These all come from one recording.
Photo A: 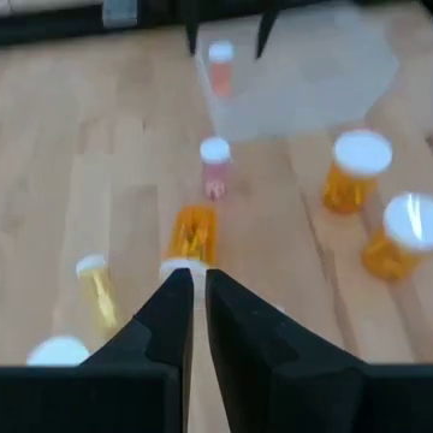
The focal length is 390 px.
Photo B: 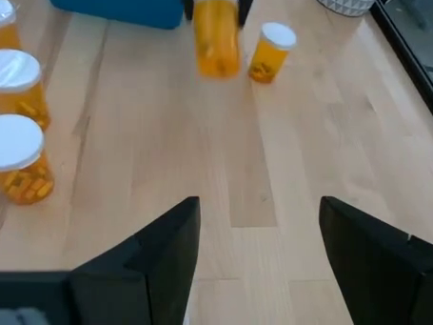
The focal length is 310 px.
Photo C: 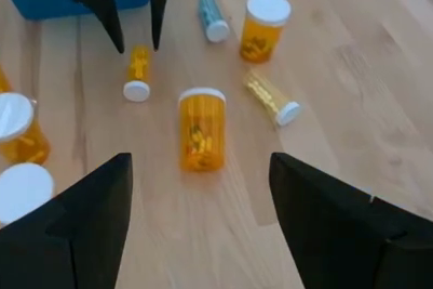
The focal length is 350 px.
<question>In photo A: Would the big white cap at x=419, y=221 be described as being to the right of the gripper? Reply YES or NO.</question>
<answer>YES</answer>
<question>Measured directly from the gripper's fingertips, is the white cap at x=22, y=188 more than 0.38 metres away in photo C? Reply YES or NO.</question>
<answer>NO</answer>
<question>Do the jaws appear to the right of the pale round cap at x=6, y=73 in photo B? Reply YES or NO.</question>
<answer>YES</answer>
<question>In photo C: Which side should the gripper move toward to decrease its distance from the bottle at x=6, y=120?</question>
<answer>Left</answer>
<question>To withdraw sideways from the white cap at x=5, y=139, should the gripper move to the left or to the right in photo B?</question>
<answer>Right</answer>
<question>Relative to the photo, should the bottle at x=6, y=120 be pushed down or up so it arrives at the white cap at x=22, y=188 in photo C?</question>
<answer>Down</answer>
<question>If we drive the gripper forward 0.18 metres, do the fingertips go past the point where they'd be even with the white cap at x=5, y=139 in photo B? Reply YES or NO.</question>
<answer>YES</answer>
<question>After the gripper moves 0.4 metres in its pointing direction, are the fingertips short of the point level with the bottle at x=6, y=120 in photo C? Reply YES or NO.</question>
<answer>NO</answer>
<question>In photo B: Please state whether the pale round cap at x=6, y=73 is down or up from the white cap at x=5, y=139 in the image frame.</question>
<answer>Up</answer>
